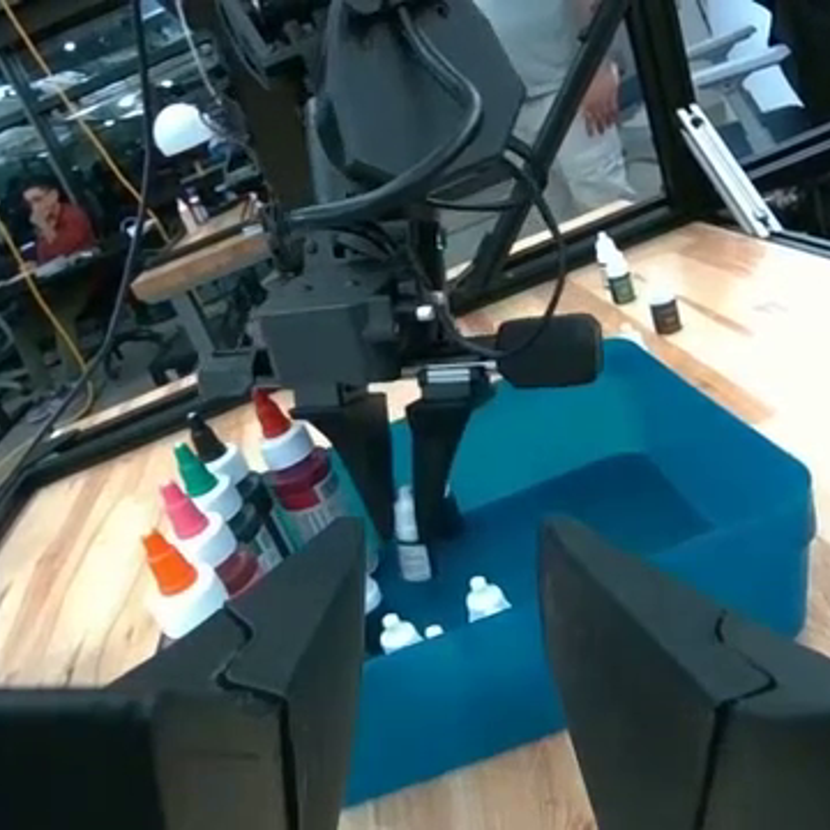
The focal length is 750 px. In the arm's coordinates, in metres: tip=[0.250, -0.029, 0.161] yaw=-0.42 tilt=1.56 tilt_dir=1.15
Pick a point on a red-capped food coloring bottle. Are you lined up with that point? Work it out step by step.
Red-capped food coloring bottle: at (303, 480)
Where the gripper would land if lowered straight down: below the image
Error right in the image ≈ -0.088 m
Error up in the image ≈ 0.254 m
Image right, in the arm's axes = (cos(yaw), sin(yaw)) = (cos(-0.42), sin(-0.42)) = (0.913, -0.408)
Image up, in the arm's axes = (-sin(yaw), cos(yaw)) = (0.408, 0.913)
Move = error right * image right + error up * image up = -0.088 * (0.913, -0.408) + 0.254 * (0.408, 0.913) = (0.023, 0.268) m
Target = tip + move = (0.250, -0.029) + (0.023, 0.268) = (0.273, 0.239) m
Distance to move = sqrt(0.023^2 + 0.268^2) = 0.269 m
Lined up (within 0.02 m)? 0.269 >= 0.02, so no
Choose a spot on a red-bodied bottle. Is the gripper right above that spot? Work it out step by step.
Red-bodied bottle: at (210, 545)
Where the gripper would land if lowered straight down: below the image
Error right in the image ≈ -0.123 m
Error up in the image ≈ 0.196 m
Image right, in the arm's axes = (cos(yaw), sin(yaw)) = (cos(-0.42), sin(-0.42)) = (0.913, -0.408)
Image up, in the arm's axes = (-sin(yaw), cos(yaw)) = (0.408, 0.913)
Move = error right * image right + error up * image up = -0.123 * (0.913, -0.408) + 0.196 * (0.408, 0.913) = (-0.032, 0.229) m
Target = tip + move = (0.250, -0.029) + (-0.032, 0.229) = (0.218, 0.200) m
Distance to move = sqrt((-0.032)^2 + 0.229^2) = 0.231 m
Lined up (within 0.02 m)? 0.231 >= 0.02, so no
